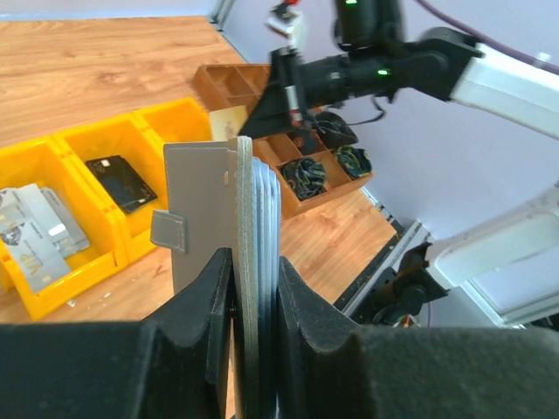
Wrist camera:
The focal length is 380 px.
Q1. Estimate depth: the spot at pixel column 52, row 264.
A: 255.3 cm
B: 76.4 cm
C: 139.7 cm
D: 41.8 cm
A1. D

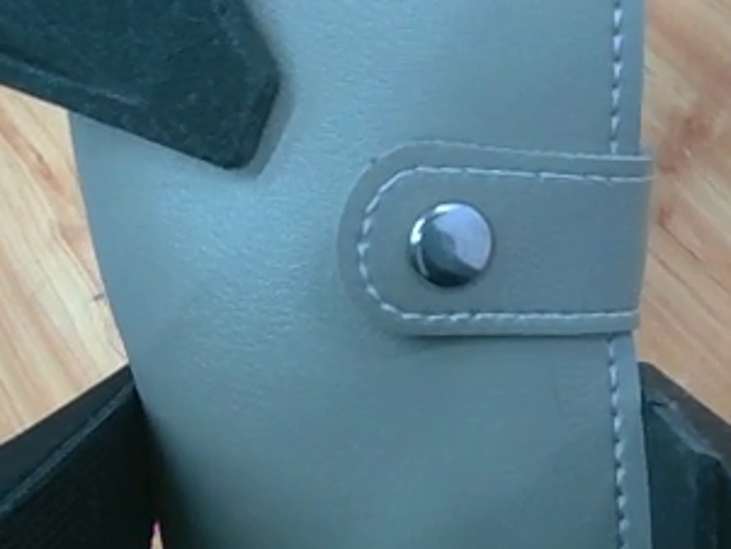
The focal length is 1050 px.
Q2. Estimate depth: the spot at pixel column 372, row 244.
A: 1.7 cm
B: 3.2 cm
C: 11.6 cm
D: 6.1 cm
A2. C

